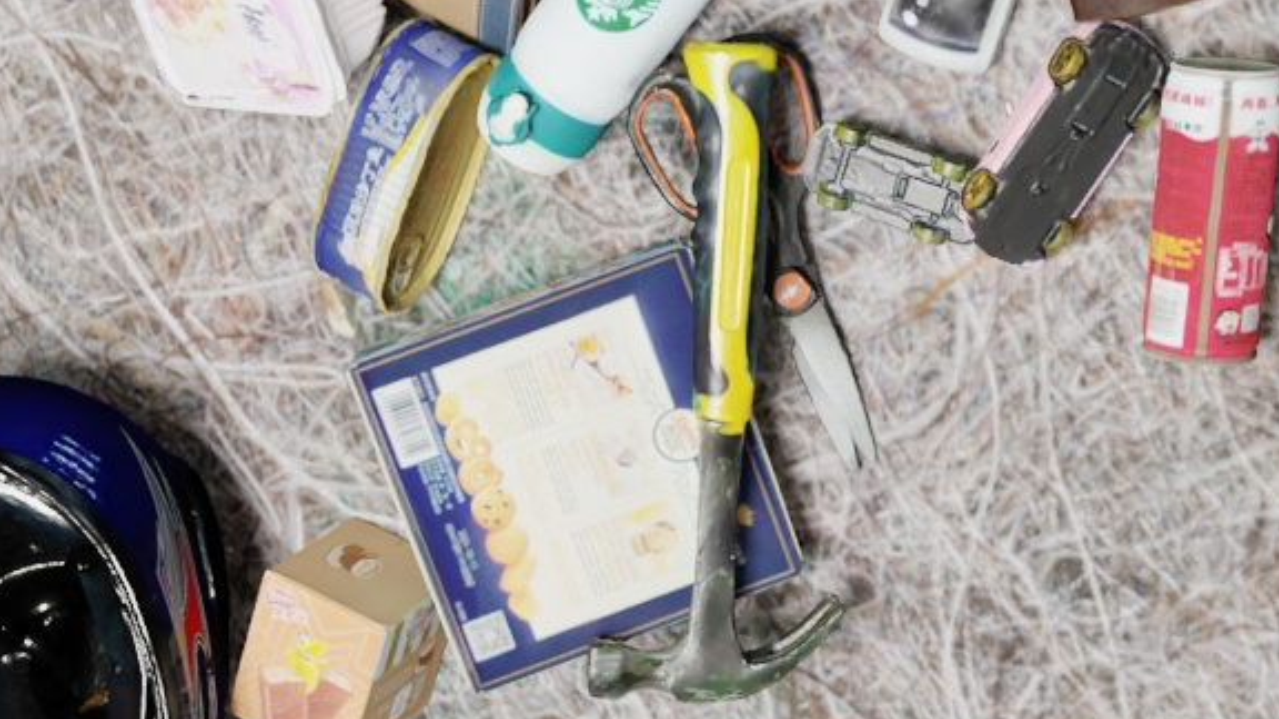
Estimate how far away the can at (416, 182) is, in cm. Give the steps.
Edge pixels: (460, 35), (356, 292)
True size: about 14.2 cm
Size in pixels = sqrt((460 - 356)^2 + (292 - 35)^2) = 277 px
Focal length: about 2040 px
Depth = focal length * true size / size in pixels = 2040 * 14.2 / 277 = 104.6 cm
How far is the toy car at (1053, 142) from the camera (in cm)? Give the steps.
Edge pixels: (1141, 27), (985, 253)
True size: about 12.6 cm
Size in pixels = sqrt((1141 - 985)^2 + (253 - 27)^2) = 275 px
Depth = focal length * true size / size in pixels = 2040 * 12.6 / 275 = 93.5 cm
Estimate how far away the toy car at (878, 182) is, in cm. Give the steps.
Edge pixels: (806, 162), (967, 216)
True size: about 8.1 cm
Size in pixels = sqrt((967 - 806)^2 + (216 - 162)^2) = 170 px
Depth = focal length * true size / size in pixels = 2040 * 8.1 / 170 = 97.2 cm
